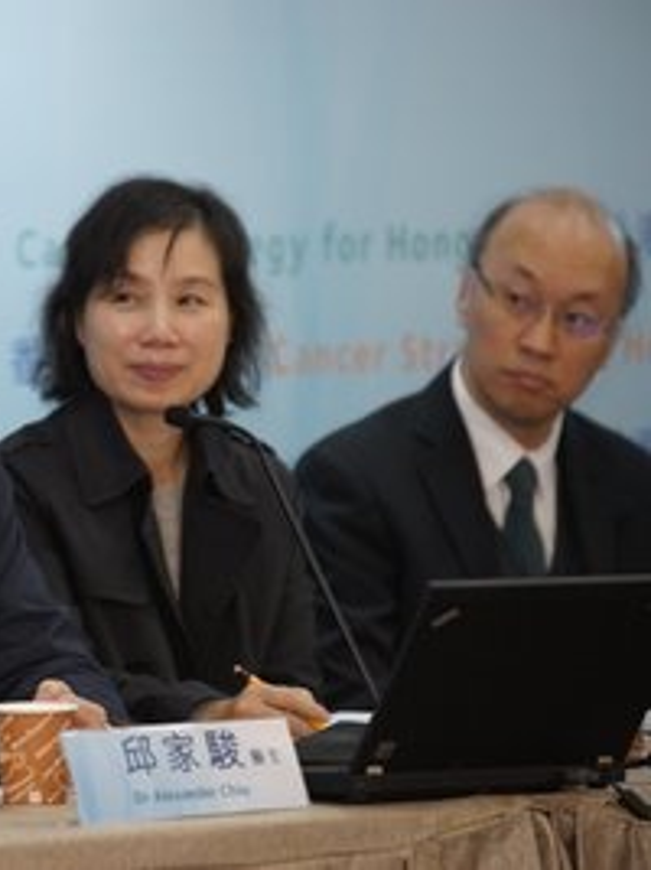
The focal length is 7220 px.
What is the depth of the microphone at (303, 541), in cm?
685.0
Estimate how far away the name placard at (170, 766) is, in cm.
628.8
